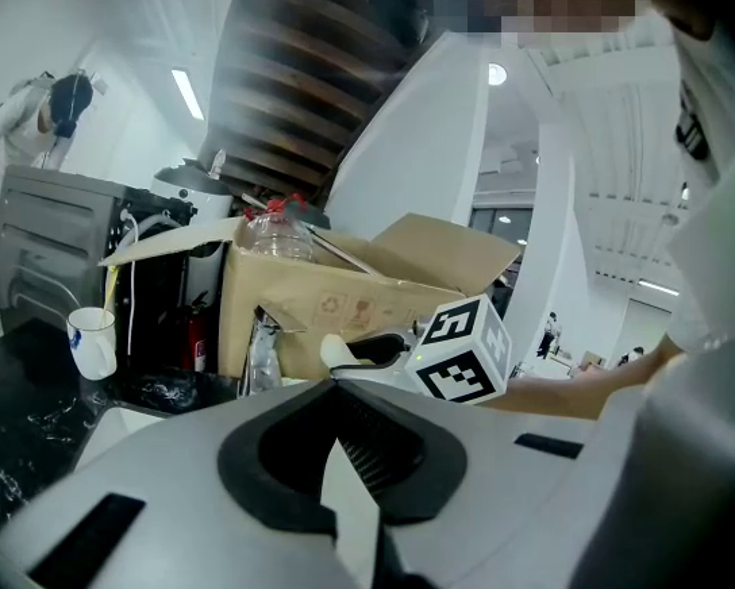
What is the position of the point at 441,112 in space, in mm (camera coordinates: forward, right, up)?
(887, 452, 1011)

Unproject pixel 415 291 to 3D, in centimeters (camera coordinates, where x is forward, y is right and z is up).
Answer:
(42.3, 10.0, 0.6)

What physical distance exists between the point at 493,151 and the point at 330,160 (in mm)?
4374

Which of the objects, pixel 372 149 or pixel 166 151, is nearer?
pixel 372 149

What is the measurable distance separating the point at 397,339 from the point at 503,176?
21.630 feet

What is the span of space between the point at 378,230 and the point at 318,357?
3.214 feet

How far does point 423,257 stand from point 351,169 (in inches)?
65.48

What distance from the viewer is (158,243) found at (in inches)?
9.73

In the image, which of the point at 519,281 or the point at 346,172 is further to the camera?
the point at 346,172

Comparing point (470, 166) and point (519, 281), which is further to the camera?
point (519, 281)

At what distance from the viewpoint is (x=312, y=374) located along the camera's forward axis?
41.3 centimetres

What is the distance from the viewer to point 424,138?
3.224 feet

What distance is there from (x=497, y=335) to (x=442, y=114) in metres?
1.292

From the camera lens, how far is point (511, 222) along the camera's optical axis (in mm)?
5004

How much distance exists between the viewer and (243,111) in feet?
3.684

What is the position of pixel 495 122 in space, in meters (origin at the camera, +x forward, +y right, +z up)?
(2.823, 2.534, 3.155)

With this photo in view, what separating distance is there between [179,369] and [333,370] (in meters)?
0.301

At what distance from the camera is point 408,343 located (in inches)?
9.72

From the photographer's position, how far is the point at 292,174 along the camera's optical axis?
69.88 inches

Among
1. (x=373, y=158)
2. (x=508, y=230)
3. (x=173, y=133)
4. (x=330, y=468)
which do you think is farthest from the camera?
(x=508, y=230)

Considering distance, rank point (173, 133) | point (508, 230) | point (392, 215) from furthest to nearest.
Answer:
point (508, 230) > point (173, 133) > point (392, 215)

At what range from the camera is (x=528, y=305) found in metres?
1.183

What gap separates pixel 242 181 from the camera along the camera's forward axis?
172.2cm
